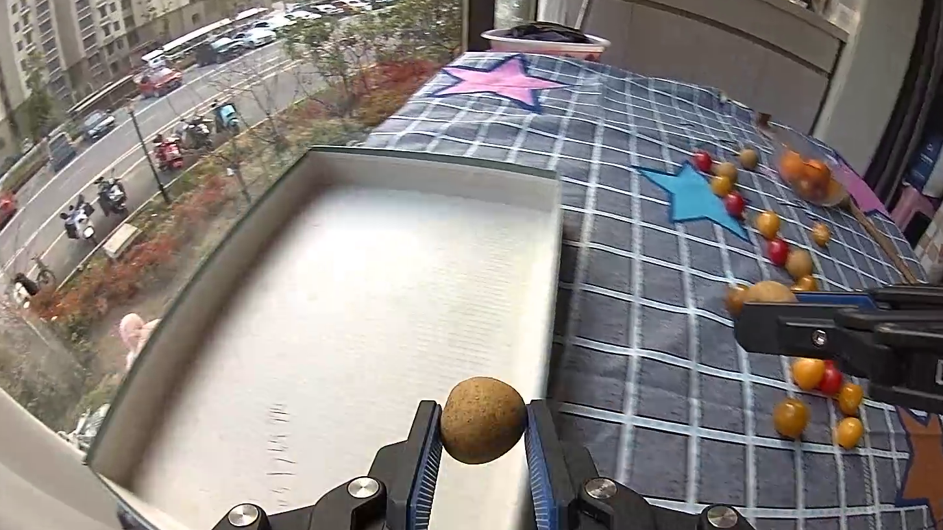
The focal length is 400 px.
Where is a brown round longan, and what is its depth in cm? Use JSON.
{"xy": [483, 421], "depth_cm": 10.7}
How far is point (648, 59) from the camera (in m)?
1.313
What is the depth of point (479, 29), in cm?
112.2
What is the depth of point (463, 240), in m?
0.269
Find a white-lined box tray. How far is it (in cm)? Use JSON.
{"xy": [350, 281], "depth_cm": 24.0}
